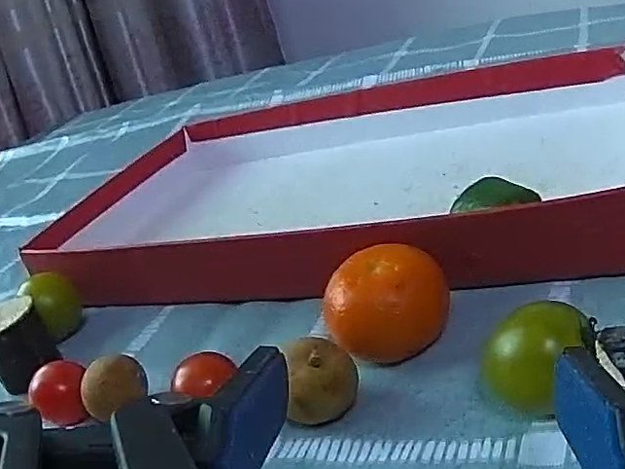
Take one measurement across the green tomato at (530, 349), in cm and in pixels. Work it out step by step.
Actual size ≈ 3.2 cm
Edges: (507, 402), (553, 300)
Size in the image = sqrt((553 - 507)^2 + (402 - 300)^2) = 112 px
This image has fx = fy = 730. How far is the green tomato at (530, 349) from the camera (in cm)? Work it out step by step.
Depth = focal length * actual size / size in the image = 730 * 3.2 / 112 = 20.9 cm
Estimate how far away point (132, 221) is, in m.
0.432
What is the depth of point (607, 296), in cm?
25.4
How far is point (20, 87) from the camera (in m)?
1.032
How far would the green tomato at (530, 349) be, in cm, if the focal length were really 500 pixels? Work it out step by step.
Depth = focal length * actual size / size in the image = 500 * 3.2 / 112 = 14.3 cm
